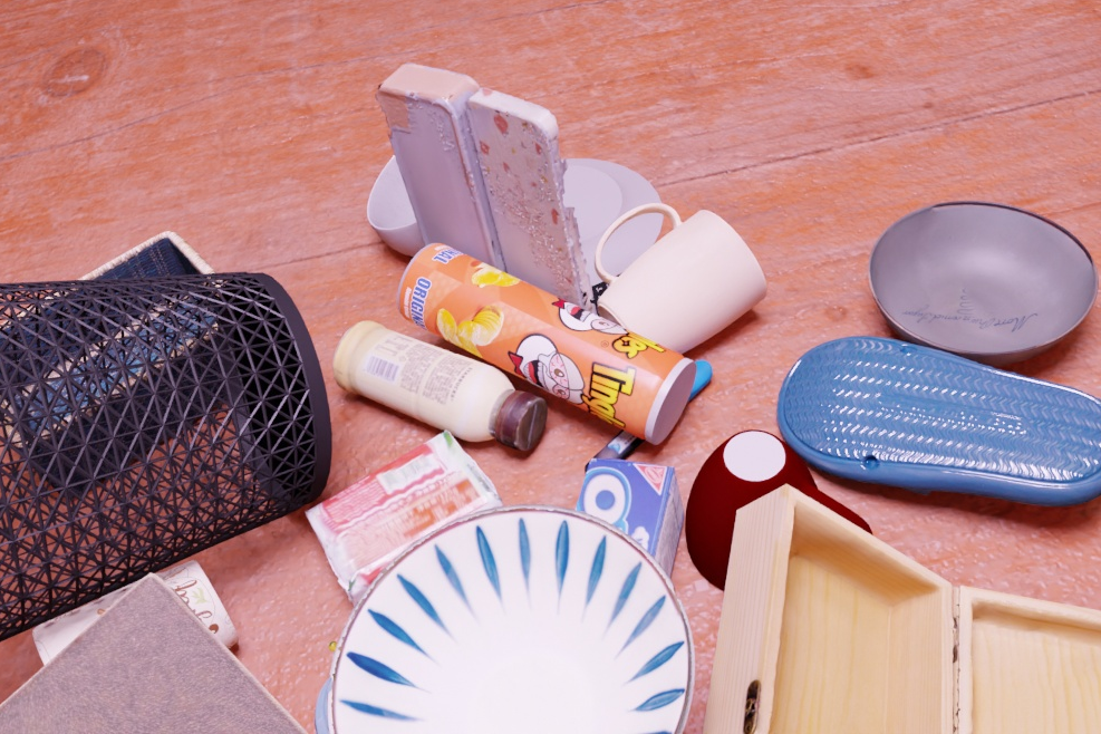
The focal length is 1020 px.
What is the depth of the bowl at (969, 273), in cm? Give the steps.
Edges: (869, 282), (1097, 282)
Real span across the view ≈ 16.0 cm
Span in the image = 1097 - 869 = 228 px
Depth = focal length * real span / span in the image = 1020 * 16.0 / 228 = 71.6 cm
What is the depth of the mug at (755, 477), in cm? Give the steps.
Edges: (699, 574), (856, 513)
Real span across the view ≈ 10.0 cm
Span in the image = sqrt((856 - 699)^2 + (574 - 513)^2) = 168 px
Depth = focal length * real span / span in the image = 1020 * 10.0 / 168 = 60.7 cm
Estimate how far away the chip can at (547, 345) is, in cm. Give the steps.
Edges: (406, 268), (686, 407)
Real span across the view ≈ 21.9 cm
Span in the image = sqrt((686 - 406)^2 + (407 - 268)^2) = 313 px
Depth = focal length * real span / span in the image = 1020 * 21.9 / 313 = 71.4 cm
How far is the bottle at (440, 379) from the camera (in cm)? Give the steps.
Edges: (338, 343), (544, 431)
Real span across the view ≈ 16.2 cm
Span in the image = sqrt((544 - 338)^2 + (431 - 343)^2) = 224 px
Depth = focal length * real span / span in the image = 1020 * 16.2 / 224 = 73.8 cm
